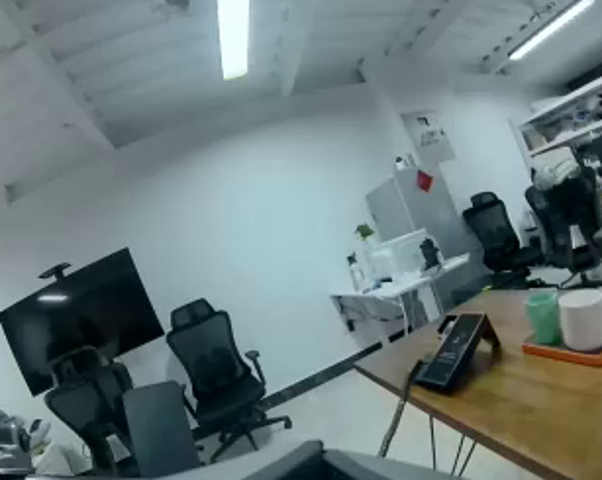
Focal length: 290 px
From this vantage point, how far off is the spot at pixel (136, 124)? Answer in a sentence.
From the viewpoint of this photo, the spot at pixel (136, 124) is 247 cm away.
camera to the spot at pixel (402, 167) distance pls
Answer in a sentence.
The scene depth at the spot at pixel (402, 167) is 235 cm.
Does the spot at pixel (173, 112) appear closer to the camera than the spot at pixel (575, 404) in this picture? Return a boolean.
false
